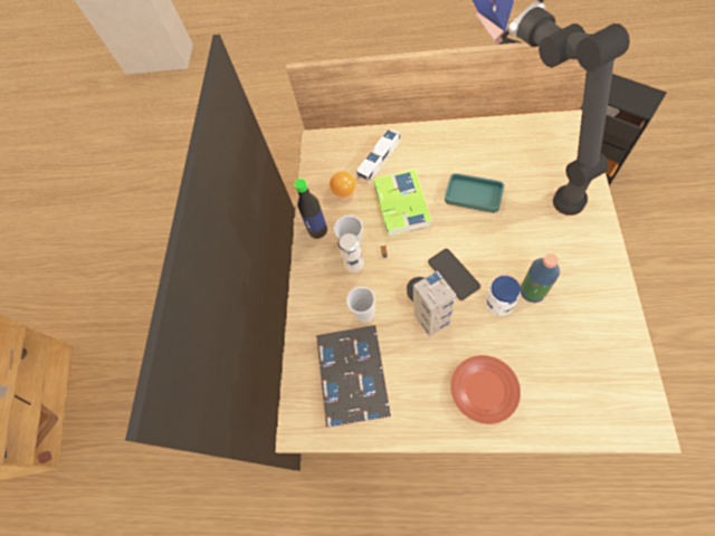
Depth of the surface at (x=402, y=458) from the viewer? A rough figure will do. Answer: It's 1878 millimetres away.
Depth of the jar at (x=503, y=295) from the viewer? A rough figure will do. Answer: It's 1107 millimetres away.
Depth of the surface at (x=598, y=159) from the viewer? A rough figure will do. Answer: It's 1126 millimetres away.
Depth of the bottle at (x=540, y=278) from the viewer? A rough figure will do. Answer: It's 1079 millimetres away.
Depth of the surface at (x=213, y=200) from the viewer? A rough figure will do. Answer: It's 1151 millimetres away.
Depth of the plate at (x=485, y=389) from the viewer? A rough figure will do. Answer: It's 1111 millimetres away.
